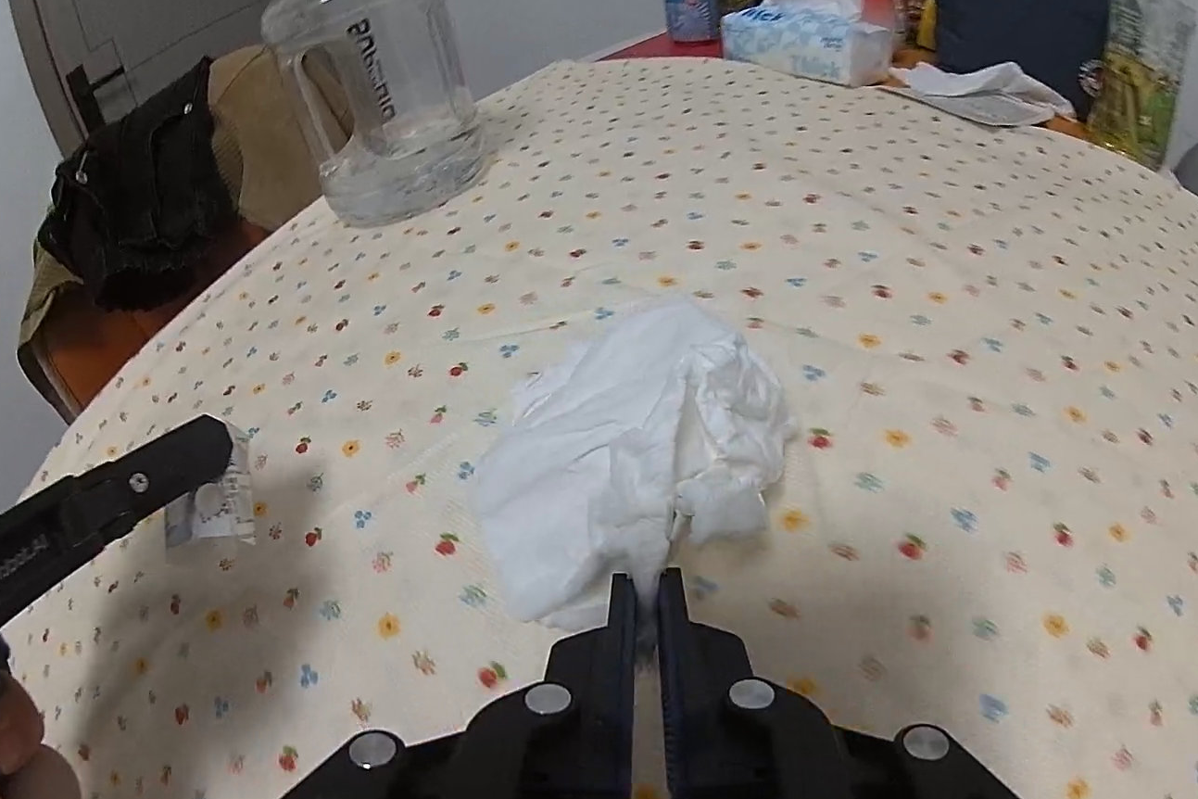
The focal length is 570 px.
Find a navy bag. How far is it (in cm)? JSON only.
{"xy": [986, 11], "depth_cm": 36.3}
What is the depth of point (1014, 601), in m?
0.134
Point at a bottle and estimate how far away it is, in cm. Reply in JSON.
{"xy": [362, 3], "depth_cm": 21.9}
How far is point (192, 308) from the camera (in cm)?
30.3
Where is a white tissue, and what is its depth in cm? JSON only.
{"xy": [662, 421], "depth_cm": 13.9}
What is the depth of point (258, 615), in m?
0.159
